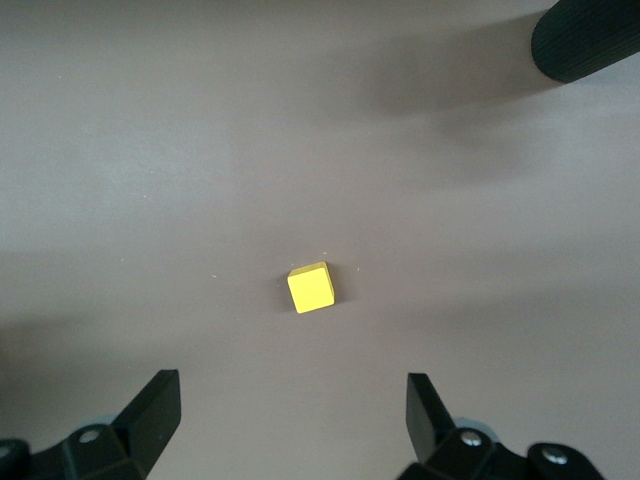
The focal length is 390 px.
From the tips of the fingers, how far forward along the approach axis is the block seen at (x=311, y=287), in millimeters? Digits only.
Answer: 317
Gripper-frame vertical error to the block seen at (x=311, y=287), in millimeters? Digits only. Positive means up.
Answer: -34
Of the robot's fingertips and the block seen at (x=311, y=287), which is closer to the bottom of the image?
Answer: the robot's fingertips
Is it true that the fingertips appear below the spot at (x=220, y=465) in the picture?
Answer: no
